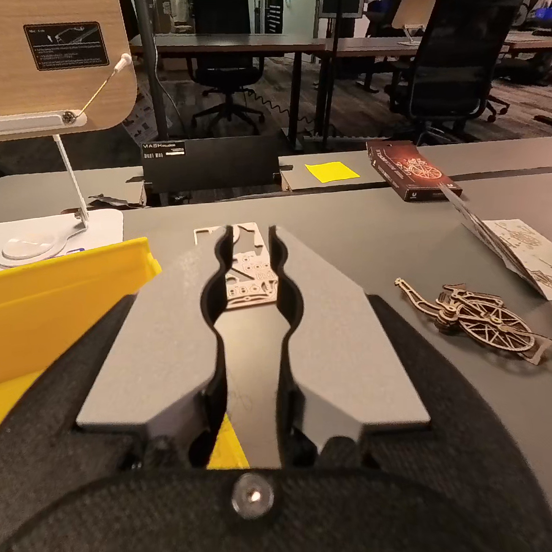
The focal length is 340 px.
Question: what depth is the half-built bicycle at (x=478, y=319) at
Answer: About 34 centimeters.

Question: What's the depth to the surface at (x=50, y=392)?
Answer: Close to 7 centimeters.

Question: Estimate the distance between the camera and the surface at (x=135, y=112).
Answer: Its depth is about 215 centimeters.

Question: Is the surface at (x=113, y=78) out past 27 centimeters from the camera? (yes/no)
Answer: yes

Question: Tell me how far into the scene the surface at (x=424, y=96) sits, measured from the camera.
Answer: Depth: 204 centimeters.

